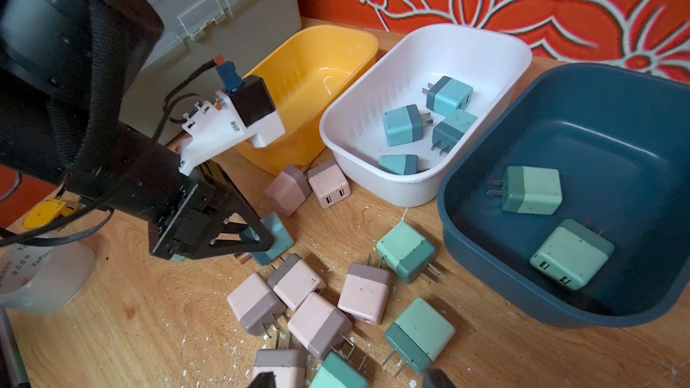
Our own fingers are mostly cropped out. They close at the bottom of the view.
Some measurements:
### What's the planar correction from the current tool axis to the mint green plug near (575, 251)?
Right 18.9 centimeters, then down 2.6 centimeters.

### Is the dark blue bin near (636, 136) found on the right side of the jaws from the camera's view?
Yes.

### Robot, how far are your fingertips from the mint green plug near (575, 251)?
Around 23.3 centimeters.

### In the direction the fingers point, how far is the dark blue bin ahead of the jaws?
Around 23.4 centimeters.

